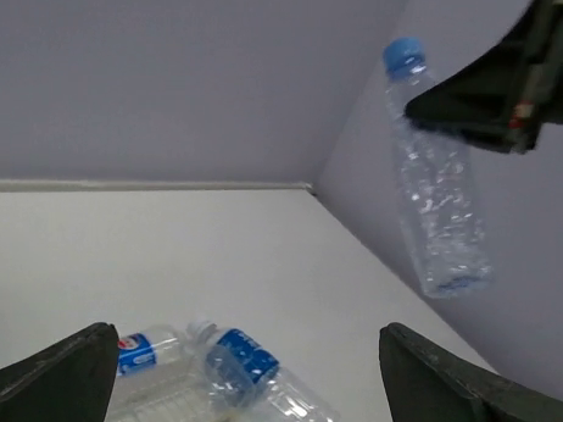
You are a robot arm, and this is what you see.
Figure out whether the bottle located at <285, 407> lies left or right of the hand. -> Right, judging by the image.
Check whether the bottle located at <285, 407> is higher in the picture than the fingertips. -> No.
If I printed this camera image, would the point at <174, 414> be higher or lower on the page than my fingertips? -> In the camera image, the point at <174, 414> appears lower than the fingertips.
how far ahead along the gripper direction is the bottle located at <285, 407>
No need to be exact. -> About 0.15m.
